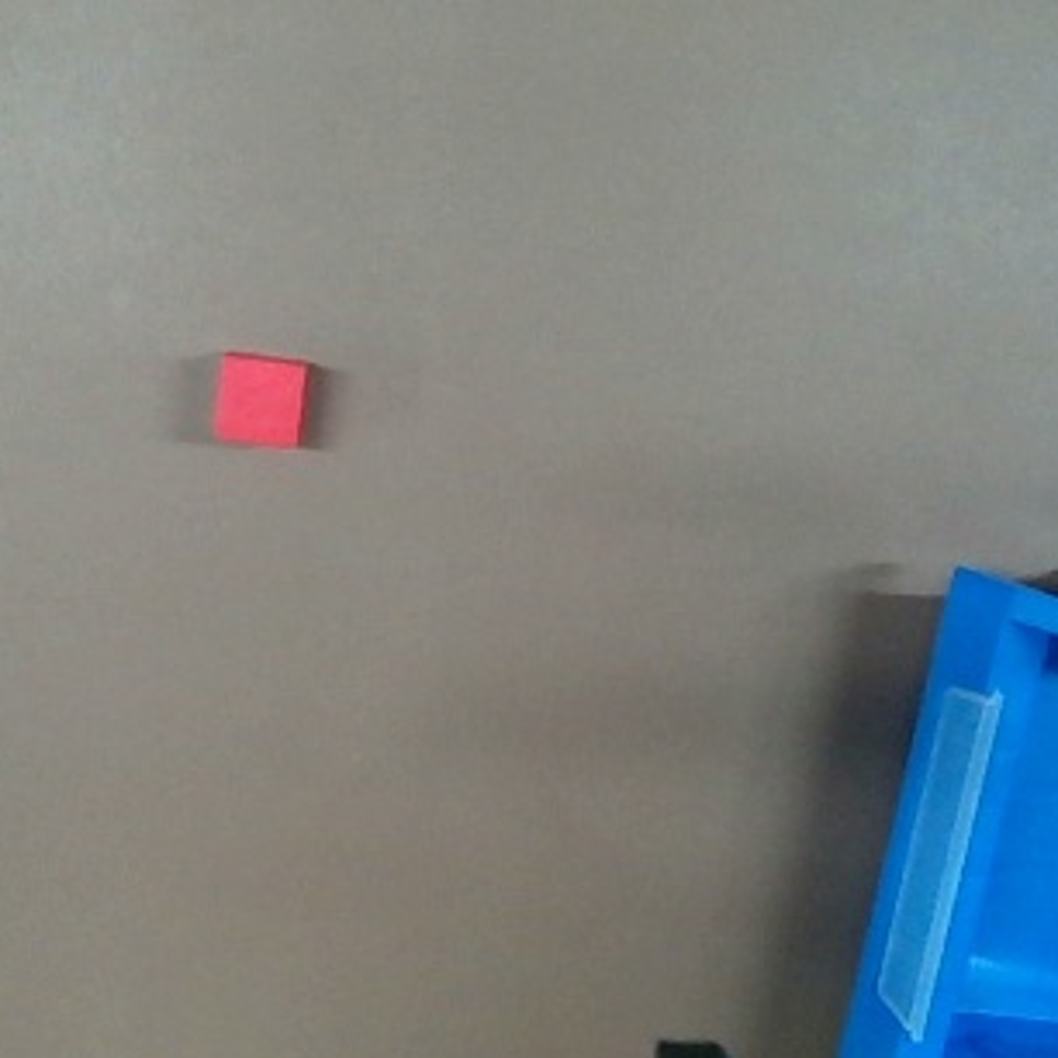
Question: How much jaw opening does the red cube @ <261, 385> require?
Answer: 3.6 cm, roughly.

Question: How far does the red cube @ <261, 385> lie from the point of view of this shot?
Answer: Around 55.5 cm.

